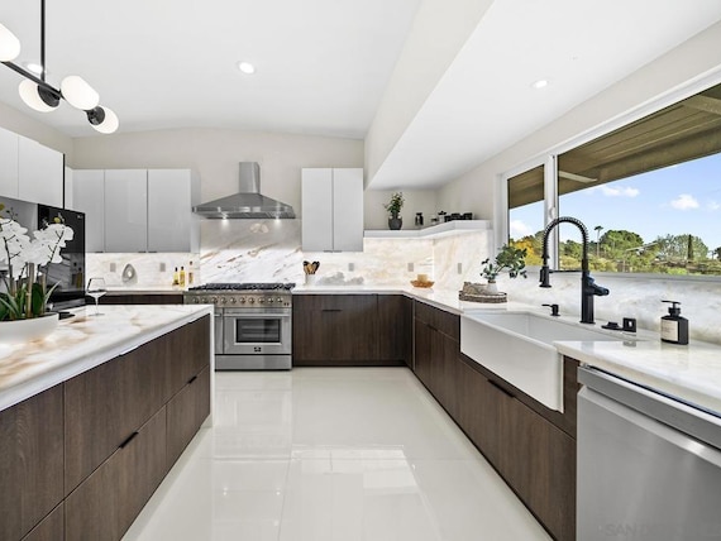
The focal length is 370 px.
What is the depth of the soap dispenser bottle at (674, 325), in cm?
138.2
